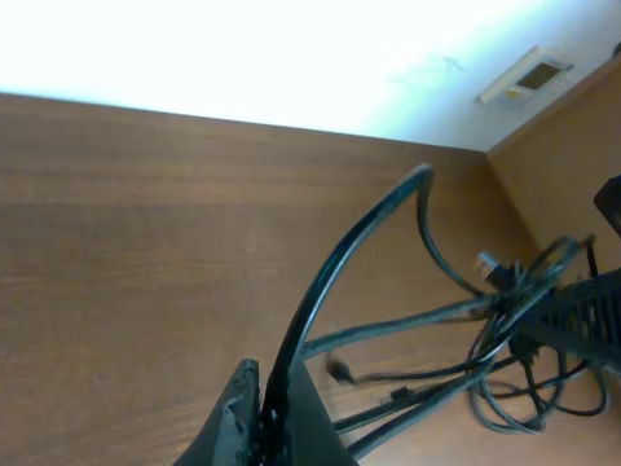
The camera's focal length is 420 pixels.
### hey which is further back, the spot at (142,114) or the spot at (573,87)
The spot at (573,87)

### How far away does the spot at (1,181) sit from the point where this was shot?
Approx. 40.7 centimeters

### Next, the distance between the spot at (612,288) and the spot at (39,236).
Approx. 47.1 centimeters

